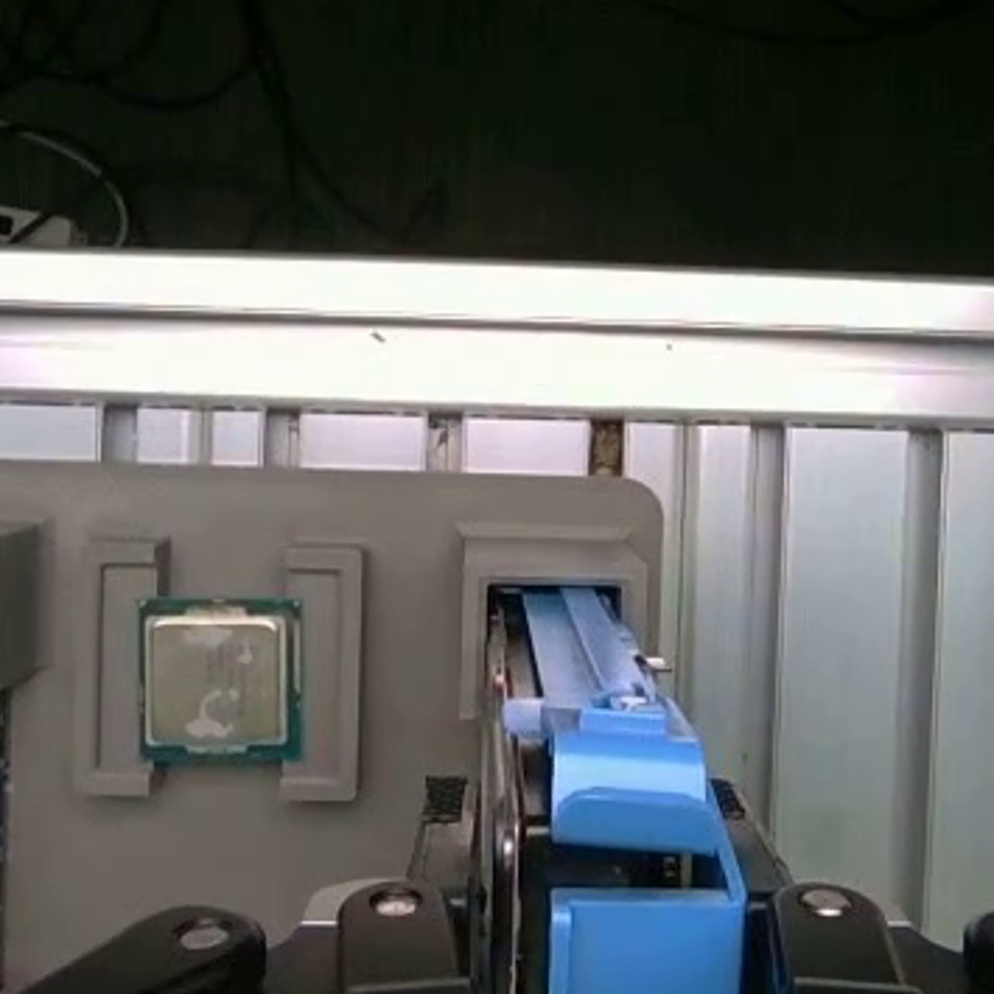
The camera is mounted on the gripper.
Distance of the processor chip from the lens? It's 9.9 inches away.
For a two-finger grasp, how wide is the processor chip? It measures about 1.4 inches.
